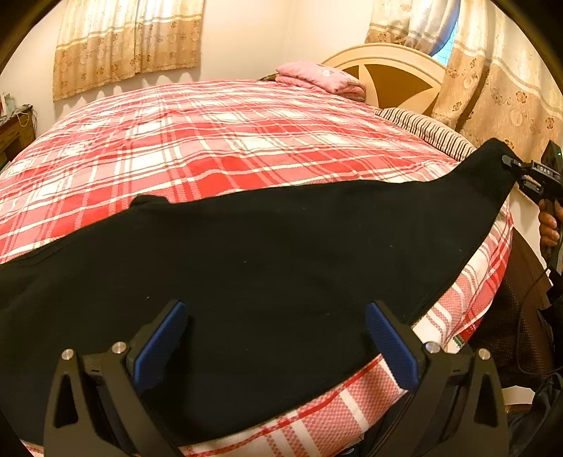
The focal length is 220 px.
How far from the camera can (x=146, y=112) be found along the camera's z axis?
0.41m

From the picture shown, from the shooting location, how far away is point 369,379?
0.11m

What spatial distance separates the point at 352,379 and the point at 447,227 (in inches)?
8.68

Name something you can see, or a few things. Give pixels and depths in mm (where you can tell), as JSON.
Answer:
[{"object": "bed", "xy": [218, 140], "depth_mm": 290}, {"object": "headboard", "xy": [390, 70]}]

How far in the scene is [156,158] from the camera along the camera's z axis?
0.24 metres

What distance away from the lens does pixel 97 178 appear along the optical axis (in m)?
0.19

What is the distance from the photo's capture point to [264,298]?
0.423ft

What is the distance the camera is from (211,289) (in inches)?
4.89

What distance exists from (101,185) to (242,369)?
0.806ft

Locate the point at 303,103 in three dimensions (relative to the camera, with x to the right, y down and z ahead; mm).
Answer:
(102, -486, 644)

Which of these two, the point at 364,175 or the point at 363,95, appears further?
the point at 363,95

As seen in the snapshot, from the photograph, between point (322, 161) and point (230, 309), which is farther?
point (322, 161)

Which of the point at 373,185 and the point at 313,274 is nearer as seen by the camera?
the point at 313,274

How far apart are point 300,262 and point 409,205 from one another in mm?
172

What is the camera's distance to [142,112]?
408mm

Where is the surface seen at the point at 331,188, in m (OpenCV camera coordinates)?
(0.058, -0.053, 0.209)

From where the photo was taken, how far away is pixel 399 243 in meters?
0.18
